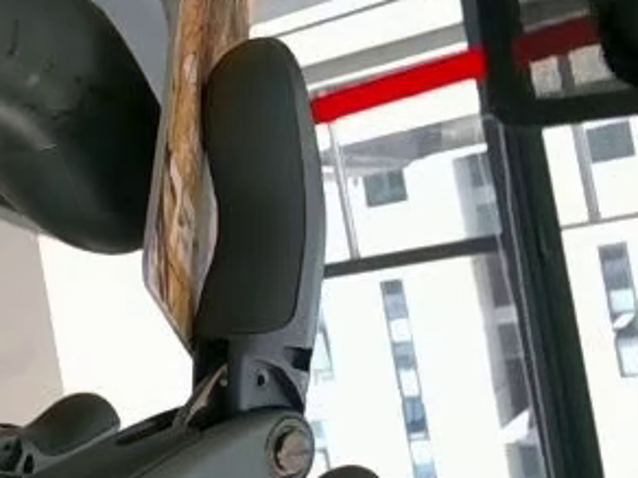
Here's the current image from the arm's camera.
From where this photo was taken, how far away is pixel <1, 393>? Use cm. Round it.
306 centimetres
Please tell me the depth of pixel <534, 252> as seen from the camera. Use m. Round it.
3.41 metres
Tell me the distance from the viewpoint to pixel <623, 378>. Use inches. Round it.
133 inches
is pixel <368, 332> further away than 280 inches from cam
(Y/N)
N
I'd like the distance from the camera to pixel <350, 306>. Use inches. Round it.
155 inches
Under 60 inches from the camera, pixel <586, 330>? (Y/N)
N
